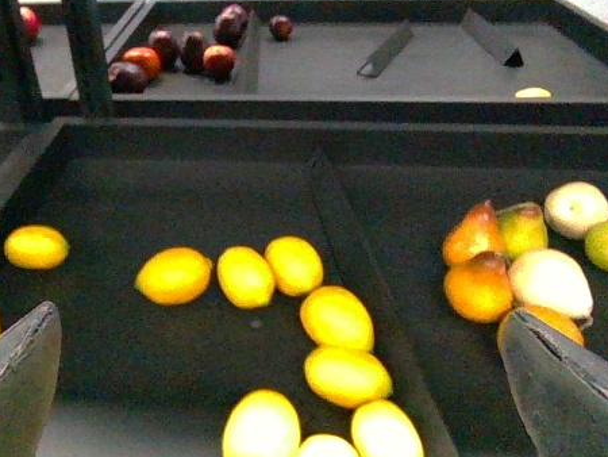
(1) What distance is the lemon at <261, 429> from the robot's fingertips? Use mm. Roughly is fine.
Solution: roughly 388 millimetres
